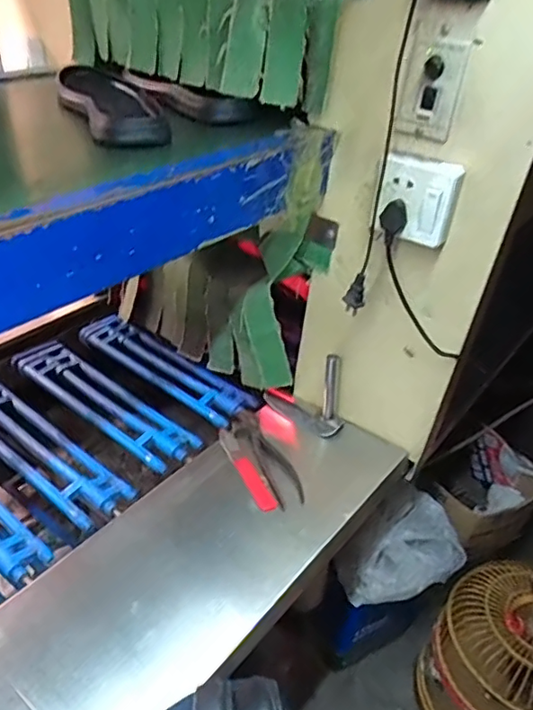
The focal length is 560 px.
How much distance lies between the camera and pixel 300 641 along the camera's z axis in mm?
1311

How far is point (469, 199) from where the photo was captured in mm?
639

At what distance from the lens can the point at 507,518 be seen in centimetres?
120.2

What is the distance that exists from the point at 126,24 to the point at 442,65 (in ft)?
1.57

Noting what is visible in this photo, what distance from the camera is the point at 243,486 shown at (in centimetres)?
76.4

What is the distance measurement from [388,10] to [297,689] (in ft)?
4.28

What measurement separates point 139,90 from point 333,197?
0.29 metres

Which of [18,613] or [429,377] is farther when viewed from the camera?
[429,377]

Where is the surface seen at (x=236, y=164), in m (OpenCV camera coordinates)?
(-0.031, -0.191, 0.588)

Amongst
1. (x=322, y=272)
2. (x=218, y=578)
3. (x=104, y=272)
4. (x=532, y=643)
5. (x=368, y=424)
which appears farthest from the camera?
(x=532, y=643)

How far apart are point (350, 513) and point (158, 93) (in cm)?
60.5

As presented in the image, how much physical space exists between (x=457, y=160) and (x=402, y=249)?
0.11 metres

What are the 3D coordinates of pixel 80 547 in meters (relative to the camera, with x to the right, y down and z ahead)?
(-0.221, 0.229, 0.633)

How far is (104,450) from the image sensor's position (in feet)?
3.27

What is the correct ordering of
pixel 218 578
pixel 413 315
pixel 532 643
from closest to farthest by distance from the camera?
pixel 218 578
pixel 413 315
pixel 532 643

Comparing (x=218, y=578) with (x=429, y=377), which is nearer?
(x=218, y=578)

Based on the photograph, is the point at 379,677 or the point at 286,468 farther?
the point at 379,677

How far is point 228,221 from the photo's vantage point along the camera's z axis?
612 mm

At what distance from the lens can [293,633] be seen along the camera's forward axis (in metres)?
1.32

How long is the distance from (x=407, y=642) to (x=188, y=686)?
0.97 m

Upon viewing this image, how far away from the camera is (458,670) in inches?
41.76

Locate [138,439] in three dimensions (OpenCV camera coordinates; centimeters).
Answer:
(-20.6, 13.8, 87.9)

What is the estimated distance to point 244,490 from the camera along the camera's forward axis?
0.76 m
